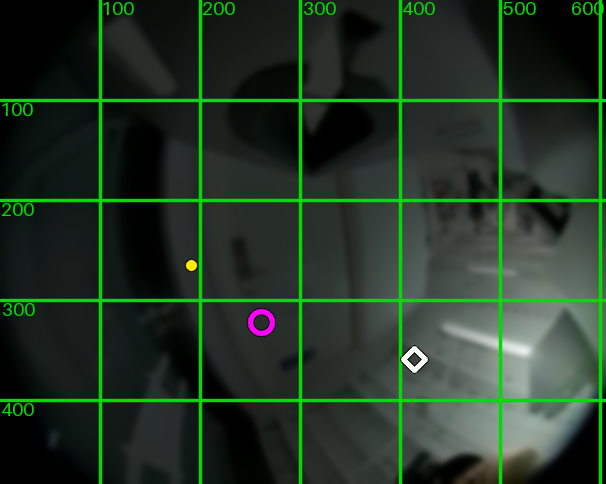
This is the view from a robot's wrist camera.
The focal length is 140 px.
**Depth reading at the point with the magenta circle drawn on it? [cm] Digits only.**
82.3

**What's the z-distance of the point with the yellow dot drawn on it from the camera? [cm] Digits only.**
63.2

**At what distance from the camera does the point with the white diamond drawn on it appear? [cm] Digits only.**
123.9

